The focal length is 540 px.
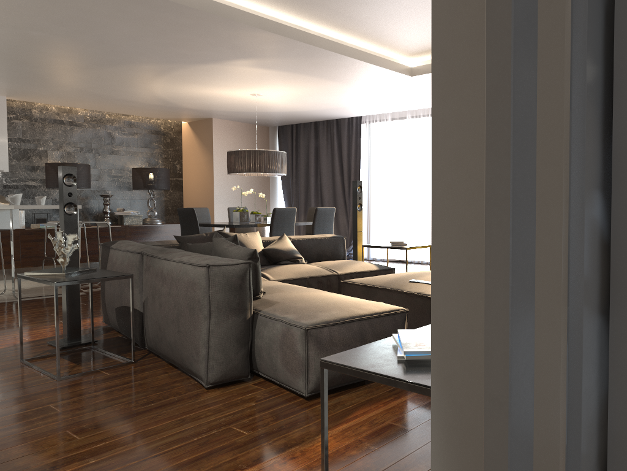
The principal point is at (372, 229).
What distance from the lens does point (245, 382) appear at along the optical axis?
3.01 metres

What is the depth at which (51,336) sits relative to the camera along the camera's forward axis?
408cm

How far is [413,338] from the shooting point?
1589 mm

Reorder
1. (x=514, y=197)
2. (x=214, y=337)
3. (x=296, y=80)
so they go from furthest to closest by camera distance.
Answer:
(x=296, y=80) > (x=214, y=337) > (x=514, y=197)

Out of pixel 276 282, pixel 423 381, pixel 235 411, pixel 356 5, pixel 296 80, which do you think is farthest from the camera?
pixel 296 80

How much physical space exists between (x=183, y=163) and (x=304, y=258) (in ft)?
18.0

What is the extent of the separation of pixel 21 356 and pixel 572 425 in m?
3.71

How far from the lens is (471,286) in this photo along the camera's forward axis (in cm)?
92

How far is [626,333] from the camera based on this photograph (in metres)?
0.73

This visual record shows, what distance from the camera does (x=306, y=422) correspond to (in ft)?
8.04

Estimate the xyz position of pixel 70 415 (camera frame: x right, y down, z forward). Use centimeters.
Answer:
(-143, 87, 255)

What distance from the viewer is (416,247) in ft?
18.3

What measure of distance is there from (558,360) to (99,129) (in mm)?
9502

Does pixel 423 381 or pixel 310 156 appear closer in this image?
pixel 423 381

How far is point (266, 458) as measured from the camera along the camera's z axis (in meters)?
2.11

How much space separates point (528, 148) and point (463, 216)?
0.38 meters

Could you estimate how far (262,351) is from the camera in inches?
117

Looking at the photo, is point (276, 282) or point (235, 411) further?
point (276, 282)

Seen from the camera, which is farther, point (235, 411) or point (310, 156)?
point (310, 156)

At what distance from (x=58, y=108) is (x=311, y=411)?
776 centimetres

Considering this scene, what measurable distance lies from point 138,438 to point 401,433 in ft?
3.68

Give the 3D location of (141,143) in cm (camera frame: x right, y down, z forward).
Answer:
(-399, -149, 931)

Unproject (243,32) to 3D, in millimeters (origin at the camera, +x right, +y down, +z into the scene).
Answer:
(-1128, -1726, 4705)
